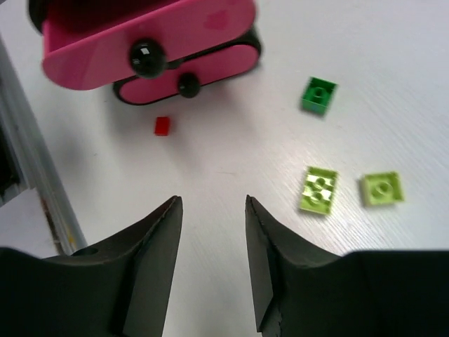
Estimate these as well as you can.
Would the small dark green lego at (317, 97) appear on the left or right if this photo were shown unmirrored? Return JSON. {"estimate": "right"}
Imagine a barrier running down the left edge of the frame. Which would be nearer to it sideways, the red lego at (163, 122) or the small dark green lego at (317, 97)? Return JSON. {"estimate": "the red lego"}
